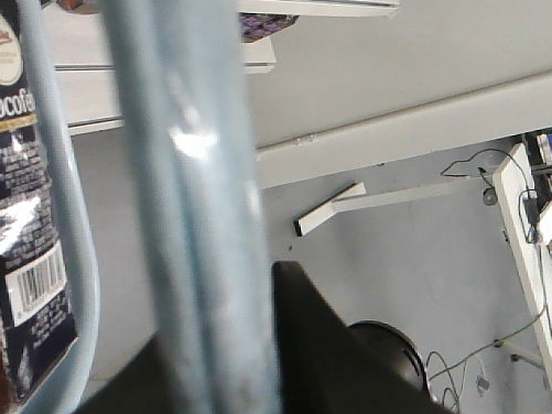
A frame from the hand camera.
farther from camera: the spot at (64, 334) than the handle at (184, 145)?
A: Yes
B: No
A
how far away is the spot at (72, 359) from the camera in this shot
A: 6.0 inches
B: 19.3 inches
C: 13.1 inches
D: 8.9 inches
D
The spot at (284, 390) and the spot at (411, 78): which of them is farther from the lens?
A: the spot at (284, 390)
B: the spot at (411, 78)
B
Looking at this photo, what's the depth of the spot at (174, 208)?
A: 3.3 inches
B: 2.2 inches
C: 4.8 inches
B
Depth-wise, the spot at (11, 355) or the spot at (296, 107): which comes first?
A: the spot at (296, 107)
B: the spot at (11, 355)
B
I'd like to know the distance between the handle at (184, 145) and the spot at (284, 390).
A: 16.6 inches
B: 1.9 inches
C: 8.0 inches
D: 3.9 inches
B
